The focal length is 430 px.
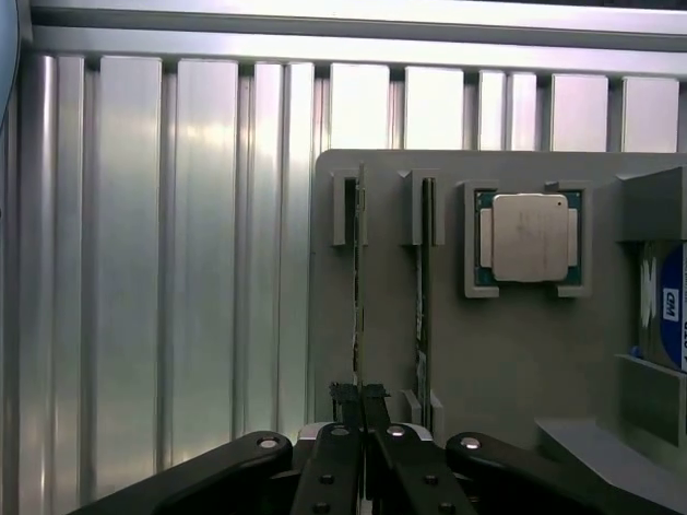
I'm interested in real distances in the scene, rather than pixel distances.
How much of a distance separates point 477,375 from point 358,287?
3.06 inches

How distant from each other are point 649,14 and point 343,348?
0.245 m

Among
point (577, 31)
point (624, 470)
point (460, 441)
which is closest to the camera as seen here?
point (460, 441)

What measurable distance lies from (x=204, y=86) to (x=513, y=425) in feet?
0.790

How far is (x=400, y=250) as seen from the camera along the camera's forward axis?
22.1 cm

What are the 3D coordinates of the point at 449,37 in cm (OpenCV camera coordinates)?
(5.7, -11.8, 23.1)

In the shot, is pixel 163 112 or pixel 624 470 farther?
pixel 163 112

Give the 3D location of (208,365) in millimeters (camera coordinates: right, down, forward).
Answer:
(-71, 57, 225)

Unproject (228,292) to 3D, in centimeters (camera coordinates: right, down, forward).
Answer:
(-6.0, 1.8, 22.6)

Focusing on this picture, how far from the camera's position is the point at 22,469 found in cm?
22.2

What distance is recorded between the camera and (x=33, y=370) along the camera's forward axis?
0.727ft

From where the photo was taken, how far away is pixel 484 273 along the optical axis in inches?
8.39

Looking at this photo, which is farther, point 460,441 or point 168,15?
point 168,15

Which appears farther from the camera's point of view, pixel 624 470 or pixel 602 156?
pixel 602 156

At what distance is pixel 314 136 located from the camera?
9.01 inches

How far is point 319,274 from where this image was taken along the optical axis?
0.223 m

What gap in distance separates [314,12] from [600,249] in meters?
0.196

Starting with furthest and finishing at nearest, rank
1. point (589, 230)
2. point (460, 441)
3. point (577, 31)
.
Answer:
point (577, 31) → point (589, 230) → point (460, 441)

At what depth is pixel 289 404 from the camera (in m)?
0.227

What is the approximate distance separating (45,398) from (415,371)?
0.194m

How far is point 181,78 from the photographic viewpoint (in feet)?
0.733

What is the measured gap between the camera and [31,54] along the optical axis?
0.718 ft

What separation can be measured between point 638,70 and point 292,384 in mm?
253
